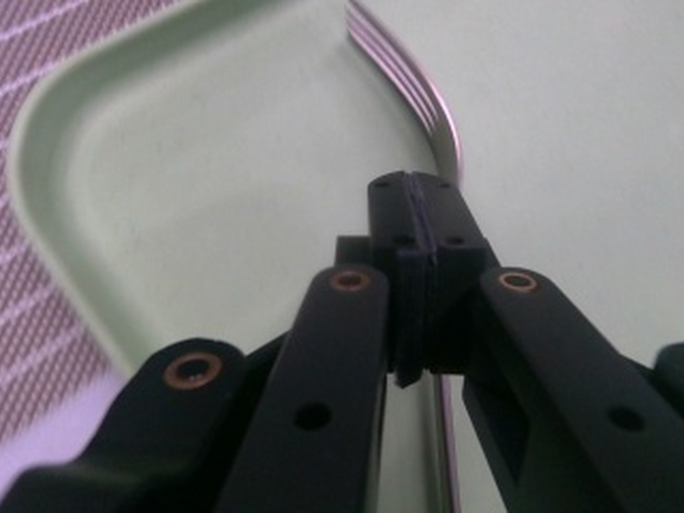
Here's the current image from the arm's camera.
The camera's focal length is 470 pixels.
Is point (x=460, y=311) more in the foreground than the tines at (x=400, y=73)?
yes
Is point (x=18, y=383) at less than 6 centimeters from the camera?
no
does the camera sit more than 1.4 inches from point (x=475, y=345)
yes
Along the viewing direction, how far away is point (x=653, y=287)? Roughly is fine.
about 14 centimeters
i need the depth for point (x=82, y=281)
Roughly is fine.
about 11 centimeters
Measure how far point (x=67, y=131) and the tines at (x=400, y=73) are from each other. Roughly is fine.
about 9 centimeters
